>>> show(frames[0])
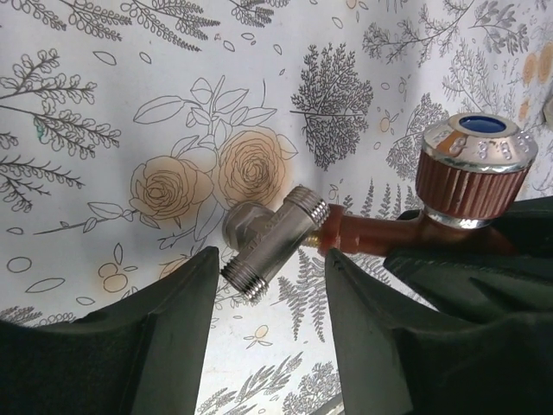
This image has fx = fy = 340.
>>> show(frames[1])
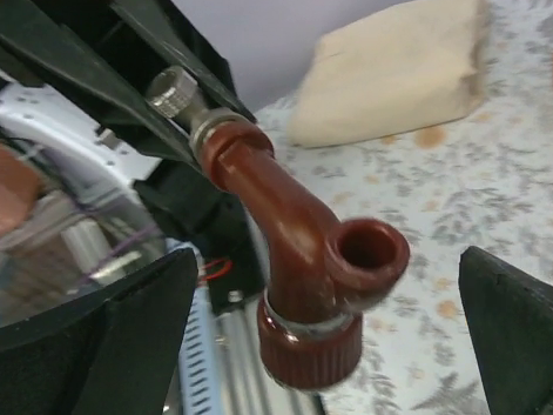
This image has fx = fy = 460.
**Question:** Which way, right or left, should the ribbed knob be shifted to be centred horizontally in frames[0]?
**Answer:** Left

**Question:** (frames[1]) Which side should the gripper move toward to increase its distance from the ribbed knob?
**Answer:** Right

